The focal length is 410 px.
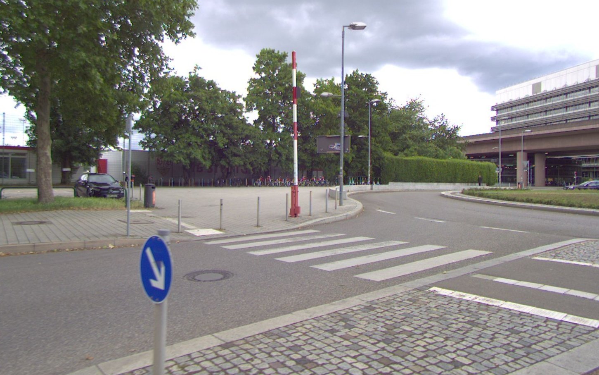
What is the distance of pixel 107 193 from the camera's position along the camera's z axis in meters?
19.3

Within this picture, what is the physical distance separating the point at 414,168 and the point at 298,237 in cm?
5361

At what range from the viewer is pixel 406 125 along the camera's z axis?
70.1 meters

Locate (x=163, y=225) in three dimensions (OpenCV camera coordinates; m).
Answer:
(-3.86, 1.05, 11.29)

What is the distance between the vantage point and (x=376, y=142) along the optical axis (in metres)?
52.5

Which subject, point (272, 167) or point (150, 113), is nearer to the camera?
point (150, 113)

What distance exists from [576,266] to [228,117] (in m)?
34.5

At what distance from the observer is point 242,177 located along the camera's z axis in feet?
156

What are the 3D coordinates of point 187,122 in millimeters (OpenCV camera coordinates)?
(-11331, -6319, 40123)

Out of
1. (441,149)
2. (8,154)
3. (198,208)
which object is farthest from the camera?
(441,149)

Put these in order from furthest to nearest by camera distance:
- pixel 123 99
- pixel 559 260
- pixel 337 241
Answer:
pixel 123 99, pixel 337 241, pixel 559 260

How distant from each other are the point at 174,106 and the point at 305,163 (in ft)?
60.6

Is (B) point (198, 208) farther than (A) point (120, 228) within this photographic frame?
Yes

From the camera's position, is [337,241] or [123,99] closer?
[337,241]

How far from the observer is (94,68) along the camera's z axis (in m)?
13.2

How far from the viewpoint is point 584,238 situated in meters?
10.3

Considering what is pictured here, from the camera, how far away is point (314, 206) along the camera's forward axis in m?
17.2

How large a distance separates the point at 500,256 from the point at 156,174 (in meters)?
38.7

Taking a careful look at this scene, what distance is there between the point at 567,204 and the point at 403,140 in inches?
1990

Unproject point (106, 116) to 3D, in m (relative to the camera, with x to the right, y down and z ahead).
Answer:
(-8.38, -2.94, 16.90)

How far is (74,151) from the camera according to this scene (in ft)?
105

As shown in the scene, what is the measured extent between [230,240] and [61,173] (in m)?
30.7

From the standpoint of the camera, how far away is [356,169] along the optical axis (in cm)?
6156
